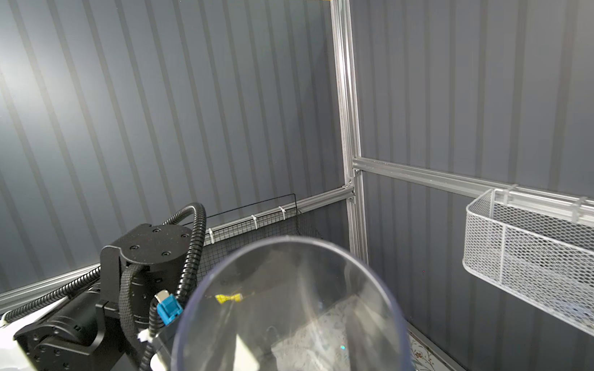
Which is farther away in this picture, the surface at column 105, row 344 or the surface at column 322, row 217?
the surface at column 322, row 217
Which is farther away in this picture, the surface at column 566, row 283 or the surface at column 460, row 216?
the surface at column 460, row 216
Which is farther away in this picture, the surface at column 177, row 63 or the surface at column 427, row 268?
the surface at column 427, row 268
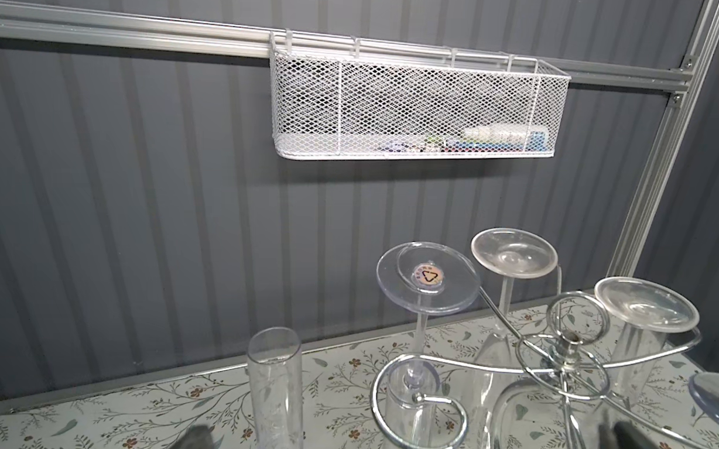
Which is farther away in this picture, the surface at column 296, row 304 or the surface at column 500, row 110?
the surface at column 296, row 304
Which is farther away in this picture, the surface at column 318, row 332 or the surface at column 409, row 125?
the surface at column 318, row 332
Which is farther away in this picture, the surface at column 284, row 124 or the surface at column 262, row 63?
the surface at column 262, row 63
